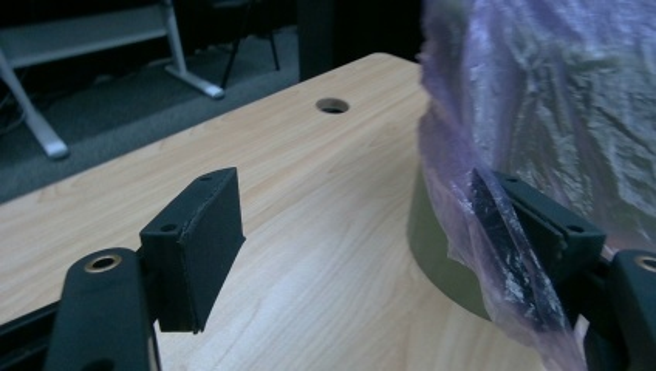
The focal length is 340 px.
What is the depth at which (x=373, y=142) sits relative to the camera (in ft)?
1.382

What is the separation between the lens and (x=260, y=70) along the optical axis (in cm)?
207.2

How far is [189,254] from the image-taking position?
0.067 metres

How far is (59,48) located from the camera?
1454 mm

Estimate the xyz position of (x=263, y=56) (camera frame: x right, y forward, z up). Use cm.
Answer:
(-42.0, 224.1, 86.2)

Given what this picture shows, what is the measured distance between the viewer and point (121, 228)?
0.292 m

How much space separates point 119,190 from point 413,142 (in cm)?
33.5

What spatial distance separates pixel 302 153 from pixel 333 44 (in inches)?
49.42

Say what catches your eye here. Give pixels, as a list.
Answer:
- bin wall (441,255)
- bag (557,93)

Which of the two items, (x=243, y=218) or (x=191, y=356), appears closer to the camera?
(x=191, y=356)

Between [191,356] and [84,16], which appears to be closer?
[191,356]

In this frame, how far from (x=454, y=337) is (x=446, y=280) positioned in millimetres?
40

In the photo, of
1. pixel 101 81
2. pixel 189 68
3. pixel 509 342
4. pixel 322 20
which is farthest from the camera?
pixel 189 68

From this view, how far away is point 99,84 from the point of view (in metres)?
1.792

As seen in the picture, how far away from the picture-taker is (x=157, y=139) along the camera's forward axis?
1463 mm

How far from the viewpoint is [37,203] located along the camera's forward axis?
30.6 centimetres

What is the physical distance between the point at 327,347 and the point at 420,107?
384mm

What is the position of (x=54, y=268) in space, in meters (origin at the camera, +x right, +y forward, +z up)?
(-0.210, 0.257, -0.065)
